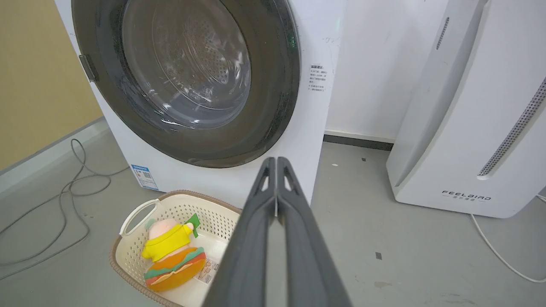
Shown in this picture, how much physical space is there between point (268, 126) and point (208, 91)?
191mm

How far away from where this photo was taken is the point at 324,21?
1.072ft

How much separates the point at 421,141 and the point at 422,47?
14.13 inches

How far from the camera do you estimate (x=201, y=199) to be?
1.879 feet

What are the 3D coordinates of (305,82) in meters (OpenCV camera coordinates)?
(0.063, -0.128, 0.391)

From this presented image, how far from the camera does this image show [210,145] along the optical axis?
502 millimetres

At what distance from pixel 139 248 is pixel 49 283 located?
281 millimetres

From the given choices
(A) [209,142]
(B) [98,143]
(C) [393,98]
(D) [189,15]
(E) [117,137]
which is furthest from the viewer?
(B) [98,143]

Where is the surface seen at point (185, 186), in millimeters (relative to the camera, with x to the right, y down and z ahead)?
(-282, 116, 682)

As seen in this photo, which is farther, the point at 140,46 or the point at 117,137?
the point at 117,137

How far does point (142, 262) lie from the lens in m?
0.51

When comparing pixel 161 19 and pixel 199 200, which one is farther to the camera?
pixel 199 200

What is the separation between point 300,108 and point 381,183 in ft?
1.94

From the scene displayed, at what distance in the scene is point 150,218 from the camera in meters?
0.54

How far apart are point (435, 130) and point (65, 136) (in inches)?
58.23

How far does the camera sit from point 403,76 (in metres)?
0.78

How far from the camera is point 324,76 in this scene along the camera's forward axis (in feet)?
1.23

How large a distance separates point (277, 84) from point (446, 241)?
0.70m

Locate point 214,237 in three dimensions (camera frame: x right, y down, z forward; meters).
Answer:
(-0.170, 0.253, 0.618)

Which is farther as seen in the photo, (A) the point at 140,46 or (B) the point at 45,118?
(B) the point at 45,118

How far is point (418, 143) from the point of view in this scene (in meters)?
0.62

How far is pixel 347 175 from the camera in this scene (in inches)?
33.98

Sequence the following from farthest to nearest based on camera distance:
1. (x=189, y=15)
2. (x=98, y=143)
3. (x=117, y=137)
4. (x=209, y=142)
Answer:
(x=98, y=143), (x=117, y=137), (x=209, y=142), (x=189, y=15)
